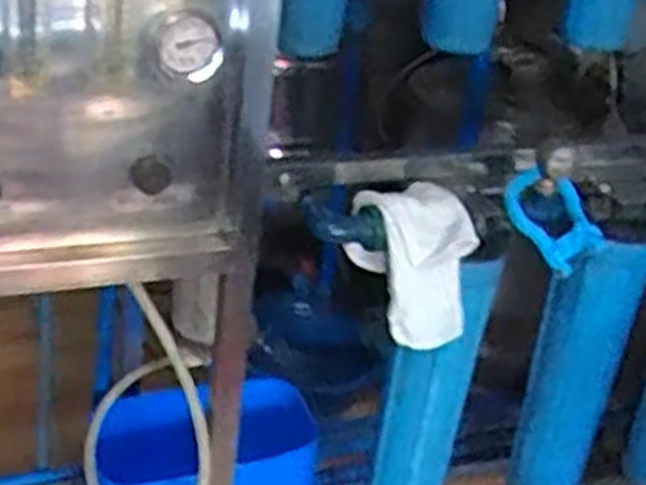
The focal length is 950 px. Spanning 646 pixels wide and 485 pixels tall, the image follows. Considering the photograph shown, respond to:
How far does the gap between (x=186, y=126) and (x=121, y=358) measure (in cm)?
71.4

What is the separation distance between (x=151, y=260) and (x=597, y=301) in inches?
29.26

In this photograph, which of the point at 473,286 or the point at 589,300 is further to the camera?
the point at 589,300

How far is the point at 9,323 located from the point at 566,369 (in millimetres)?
1402

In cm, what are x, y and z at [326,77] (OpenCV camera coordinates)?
(0.7, -39.2, 222.7)

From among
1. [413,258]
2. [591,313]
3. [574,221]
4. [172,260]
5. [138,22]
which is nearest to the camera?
[138,22]

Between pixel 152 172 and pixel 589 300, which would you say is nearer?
pixel 152 172

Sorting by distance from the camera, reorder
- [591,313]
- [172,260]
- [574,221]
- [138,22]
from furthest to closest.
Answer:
[591,313], [574,221], [172,260], [138,22]

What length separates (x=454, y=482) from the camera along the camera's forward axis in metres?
2.129

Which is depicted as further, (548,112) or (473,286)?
(548,112)

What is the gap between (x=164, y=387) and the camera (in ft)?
4.998

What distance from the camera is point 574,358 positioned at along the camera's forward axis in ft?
4.995

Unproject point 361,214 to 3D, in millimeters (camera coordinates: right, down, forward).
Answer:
(46, -37, 1194)

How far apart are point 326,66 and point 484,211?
1.056 meters

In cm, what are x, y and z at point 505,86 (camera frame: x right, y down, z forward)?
(36.7, -31.8, 193.3)

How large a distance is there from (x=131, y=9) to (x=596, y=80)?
1322 mm

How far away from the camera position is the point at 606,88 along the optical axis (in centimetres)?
196.9

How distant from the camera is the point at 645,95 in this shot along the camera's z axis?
6.619ft

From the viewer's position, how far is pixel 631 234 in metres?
1.400

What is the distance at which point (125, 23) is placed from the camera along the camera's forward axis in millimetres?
850

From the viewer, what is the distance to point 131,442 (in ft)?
4.975

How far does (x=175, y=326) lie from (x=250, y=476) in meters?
0.281

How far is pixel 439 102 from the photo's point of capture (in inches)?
83.44
